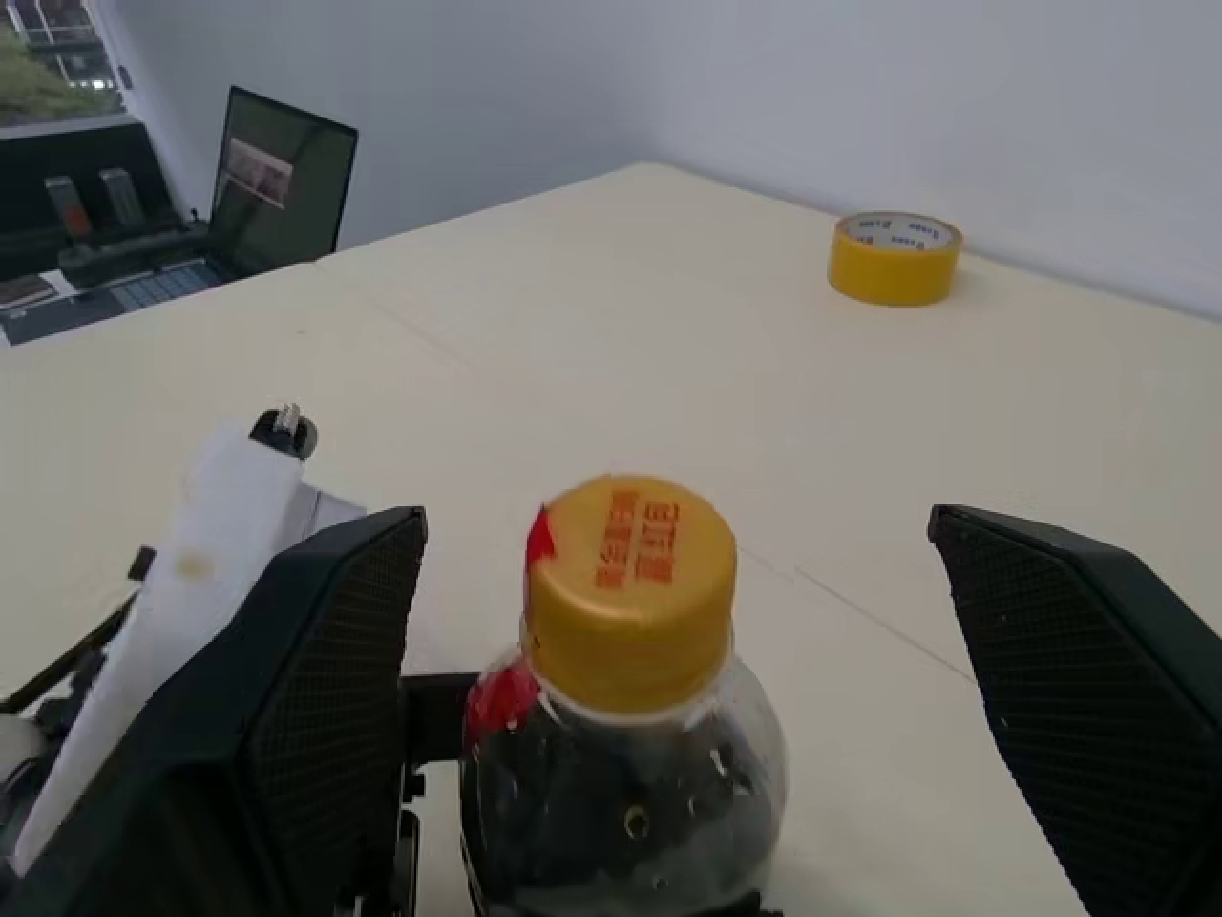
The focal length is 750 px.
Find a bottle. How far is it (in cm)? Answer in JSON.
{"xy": [625, 778], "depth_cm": 10.2}
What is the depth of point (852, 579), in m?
0.308
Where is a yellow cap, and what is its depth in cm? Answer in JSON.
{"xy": [631, 554], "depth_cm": 9.2}
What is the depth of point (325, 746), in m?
0.068
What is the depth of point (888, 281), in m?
0.508
